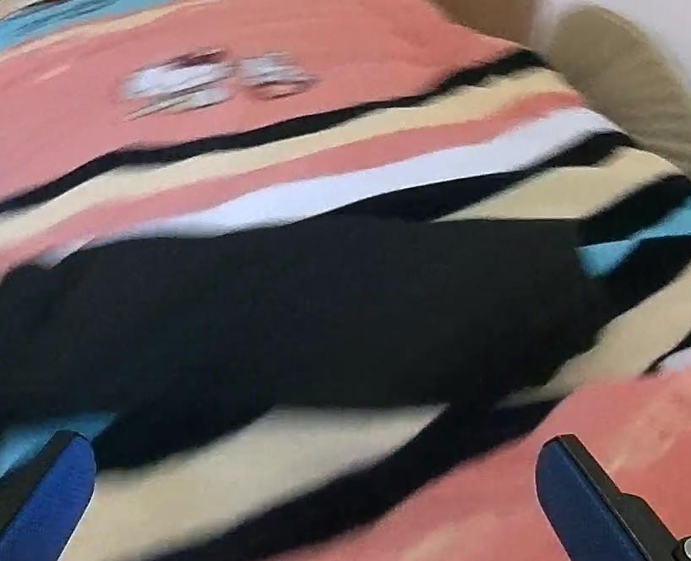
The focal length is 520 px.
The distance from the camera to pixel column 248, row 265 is 29 centimeters.
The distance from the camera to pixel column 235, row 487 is 22 centimeters.
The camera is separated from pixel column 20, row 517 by 7 centimeters.
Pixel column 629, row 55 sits 47 centimeters from the camera.
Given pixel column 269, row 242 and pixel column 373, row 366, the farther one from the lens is pixel column 269, row 242.
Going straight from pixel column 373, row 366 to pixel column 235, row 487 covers 9 centimeters.
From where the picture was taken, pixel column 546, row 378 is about 25 centimeters away.
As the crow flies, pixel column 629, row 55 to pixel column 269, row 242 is 45 centimeters.
